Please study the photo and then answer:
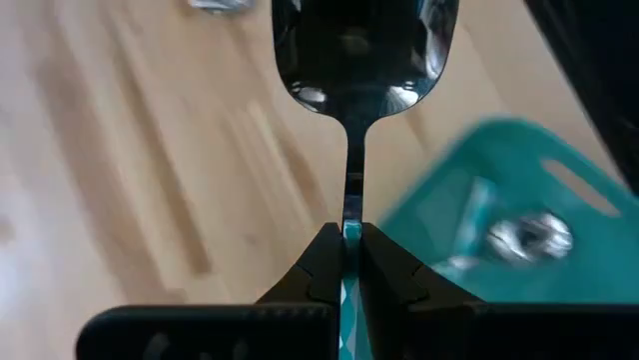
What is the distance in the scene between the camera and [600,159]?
23.4cm

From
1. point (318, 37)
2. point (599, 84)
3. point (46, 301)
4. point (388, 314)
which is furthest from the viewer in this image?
point (46, 301)

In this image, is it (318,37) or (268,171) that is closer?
(318,37)

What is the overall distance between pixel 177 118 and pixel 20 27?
0.576ft

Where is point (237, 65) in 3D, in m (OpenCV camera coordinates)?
(-0.069, -0.097, 0.266)

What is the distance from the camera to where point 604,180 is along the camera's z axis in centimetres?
23.2

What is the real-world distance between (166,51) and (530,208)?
313 millimetres

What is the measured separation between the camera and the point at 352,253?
9.2 centimetres

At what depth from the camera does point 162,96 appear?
271mm

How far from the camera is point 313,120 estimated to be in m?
0.257

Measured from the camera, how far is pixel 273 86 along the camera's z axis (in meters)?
0.262

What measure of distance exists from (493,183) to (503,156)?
0.072 ft

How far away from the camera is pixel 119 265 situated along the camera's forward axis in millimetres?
264

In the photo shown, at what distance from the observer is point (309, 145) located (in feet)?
0.838

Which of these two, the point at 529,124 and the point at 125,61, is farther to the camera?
the point at 125,61

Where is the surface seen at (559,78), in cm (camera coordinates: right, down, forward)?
(17.9, -7.9, 24.1)

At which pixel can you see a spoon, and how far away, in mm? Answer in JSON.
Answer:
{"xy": [351, 60], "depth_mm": 92}

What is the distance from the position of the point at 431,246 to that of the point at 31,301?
330mm
